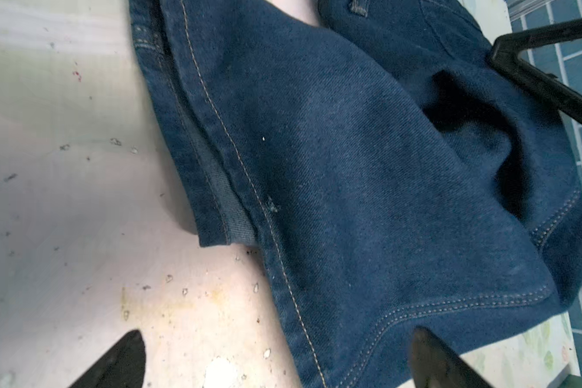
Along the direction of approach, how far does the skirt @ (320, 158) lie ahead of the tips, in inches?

3.0 inches.

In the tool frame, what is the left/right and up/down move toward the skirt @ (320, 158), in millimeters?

22 millimeters to the right, 20 millimeters up.

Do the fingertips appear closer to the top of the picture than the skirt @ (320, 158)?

No.

